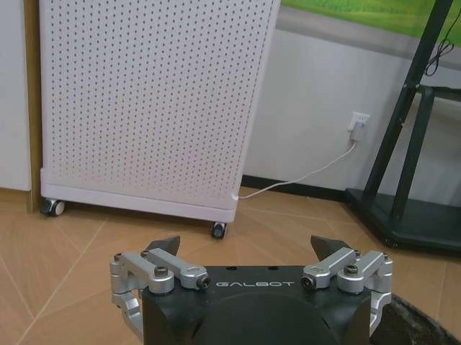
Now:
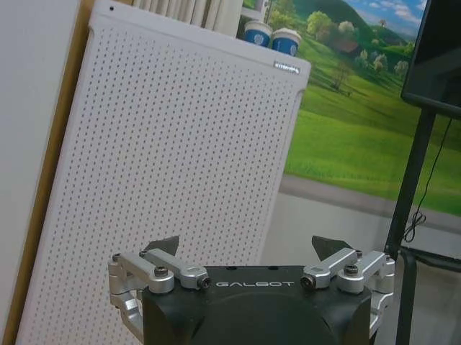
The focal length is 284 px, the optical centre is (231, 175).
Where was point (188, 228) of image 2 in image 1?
[188, 24]
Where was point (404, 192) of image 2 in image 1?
[433, 19]
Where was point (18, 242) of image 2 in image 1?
[18, 40]
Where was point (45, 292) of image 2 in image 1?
[57, 97]
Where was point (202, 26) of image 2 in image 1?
out of view
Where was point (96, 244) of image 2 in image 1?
[96, 45]
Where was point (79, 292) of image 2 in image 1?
[89, 97]
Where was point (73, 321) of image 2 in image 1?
[88, 126]
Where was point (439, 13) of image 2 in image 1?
out of view
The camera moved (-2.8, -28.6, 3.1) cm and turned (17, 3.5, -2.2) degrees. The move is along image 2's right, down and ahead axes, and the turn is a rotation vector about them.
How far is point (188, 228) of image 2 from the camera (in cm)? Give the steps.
Match in image 1: (188, 24)
Lens distortion: small
With the camera's turn undone = (188, 24) rotated by (-17, -3.5, 2.2) degrees = (179, 117)
Disparity in y = 117 - 228 = -111 px
Pixels from centre = 117 - 175 = -58 px
Depth = (focal length * move down - pixels from centre * move ahead) / disparity = (284 * (-28.6) - (-58) * 3.1) / (-111) = (-8122.4 - (-179.8)) / (-111) = -7942.6 / (-111) = 71.6 cm
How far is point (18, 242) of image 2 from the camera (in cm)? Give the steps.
Match in image 1: (18, 40)
Lens distortion: small
With the camera's turn undone = (18, 40) rotated by (-17, -3.5, 2.2) degrees = (15, 121)
Disparity in y = 121 - 242 = -121 px
Pixels from centre = 121 - 175 = -54 px
Depth = (focal length * move down - pixels from centre * move ahead) / disparity = (284 * (-28.6) - (-54) * 3.1) / (-121) = (-8122.4 - (-167.4)) / (-121) = -7955 / (-121) = 65.7 cm
